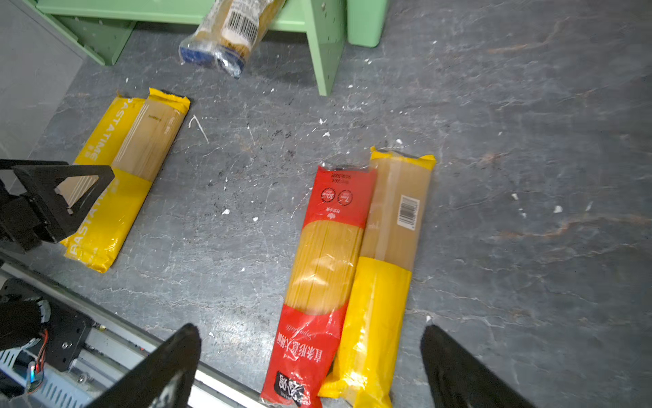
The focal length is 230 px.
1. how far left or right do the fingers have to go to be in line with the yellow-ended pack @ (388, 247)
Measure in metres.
0.087 right
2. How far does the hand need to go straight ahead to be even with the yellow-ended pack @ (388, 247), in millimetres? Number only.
161
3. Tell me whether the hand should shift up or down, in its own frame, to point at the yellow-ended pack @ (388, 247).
down
